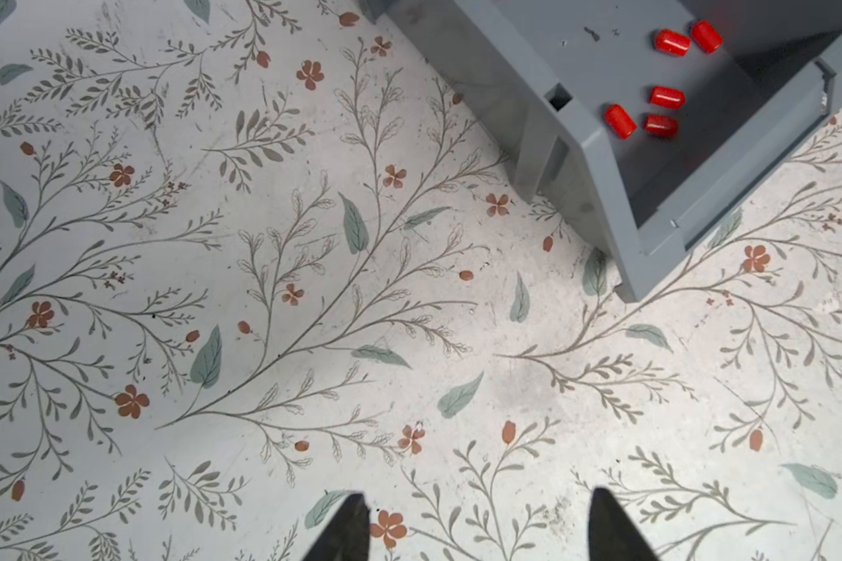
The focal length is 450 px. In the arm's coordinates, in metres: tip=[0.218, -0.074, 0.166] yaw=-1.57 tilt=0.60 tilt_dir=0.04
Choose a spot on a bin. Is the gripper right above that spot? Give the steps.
Bin: at (591, 175)
Going straight down, the gripper lands at: (478, 397)
Error right in the image ≈ 0.040 m
Error up in the image ≈ 0.084 m
Image right, in the arm's axes = (cos(yaw), sin(yaw)) = (cos(-1.57), sin(-1.57)) = (0.001, -1.000)
Image up, in the arm's axes = (-sin(yaw), cos(yaw)) = (1.000, 0.001)
Move = error right × image right + error up × image up = 0.040 × (0.001, -1.000) + 0.084 × (1.000, 0.001) = (0.084, -0.040) m
Goal = tip + move = (0.218, -0.074) + (0.084, -0.040) = (0.302, -0.114) m
Distance to move = √(0.084² + (-0.040)²) = 0.093 m
Lined up (within 0.02 m)? 0.093 ≥ 0.02, so no
